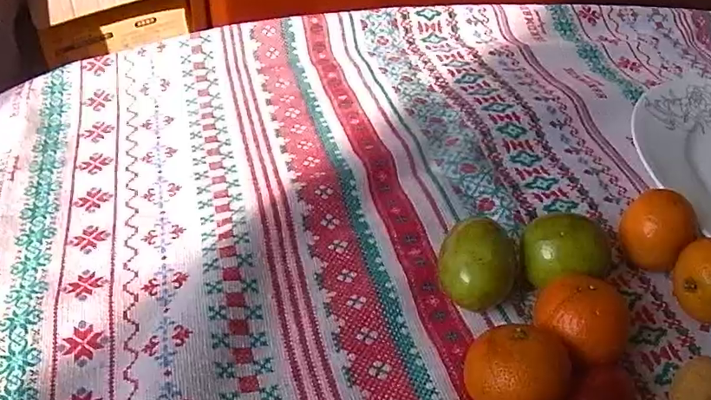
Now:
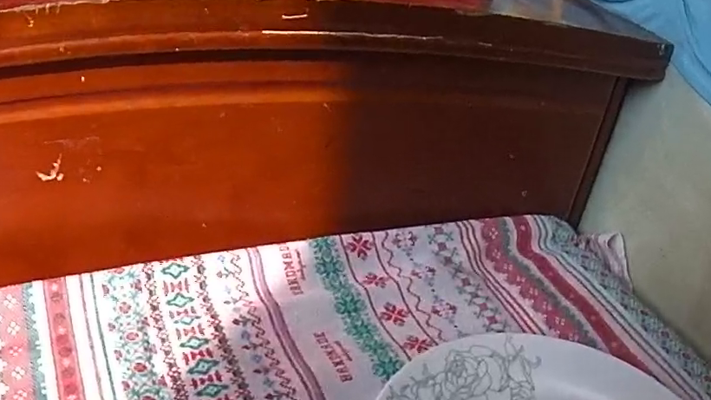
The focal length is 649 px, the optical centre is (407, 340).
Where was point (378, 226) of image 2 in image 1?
[603, 1]
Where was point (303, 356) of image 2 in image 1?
[558, 79]
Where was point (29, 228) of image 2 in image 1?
out of view
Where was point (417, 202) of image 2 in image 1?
out of view
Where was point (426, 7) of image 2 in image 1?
out of view
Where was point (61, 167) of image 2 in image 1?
out of view
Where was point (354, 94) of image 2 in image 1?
out of view
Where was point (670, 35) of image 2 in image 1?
out of view
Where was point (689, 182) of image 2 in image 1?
out of view
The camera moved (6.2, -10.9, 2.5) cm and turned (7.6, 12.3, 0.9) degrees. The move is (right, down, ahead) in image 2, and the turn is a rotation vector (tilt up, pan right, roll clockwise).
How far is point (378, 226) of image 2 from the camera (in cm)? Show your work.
Match in image 1: (603, 1)
Lens distortion: too large to triangulate
Depth by eye: about 42.7 cm
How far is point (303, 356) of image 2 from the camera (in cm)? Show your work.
Match in image 1: (558, 79)
Lens distortion: too large to triangulate
Depth by eye: about 34.0 cm
